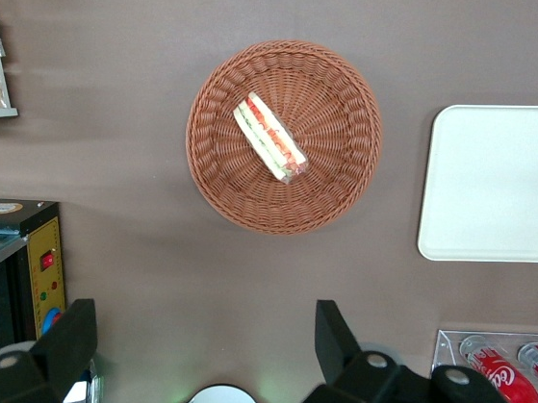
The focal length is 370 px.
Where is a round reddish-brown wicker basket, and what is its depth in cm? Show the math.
Pixel: (322, 99)
Edges: (284, 40), (284, 234)
Size in pixels = 234 - 40 = 194 px
Actual size ≈ 29.3 cm
Depth = focal length · actual size / size in pixels = 370 · 29.3 / 194 = 55.9 cm
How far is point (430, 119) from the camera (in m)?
0.599
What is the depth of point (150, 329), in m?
0.708
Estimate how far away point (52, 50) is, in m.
0.594
